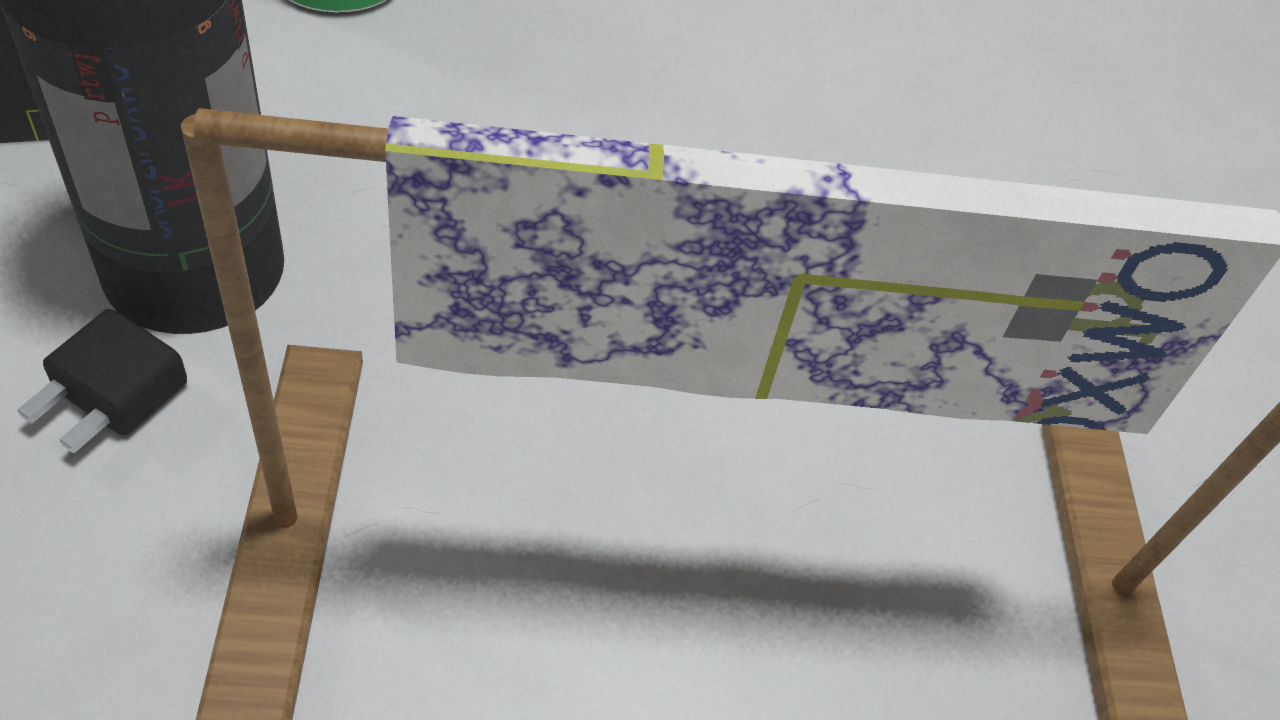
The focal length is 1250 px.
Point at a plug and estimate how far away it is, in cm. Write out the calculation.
Position in the image: (108, 377)
Opposite edges: (63, 344), (136, 426)
Size in the image = sqrt((136 - 63)**2 + (426 - 344)**2) = 110 px
True size ~ 4.2 cm
Distance from the camera = focal length * true size / size in the image = 1250 * 4.2 / 110 = 47.7 cm
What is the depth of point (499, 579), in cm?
46.8
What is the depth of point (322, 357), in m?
0.503
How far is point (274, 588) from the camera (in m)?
0.443
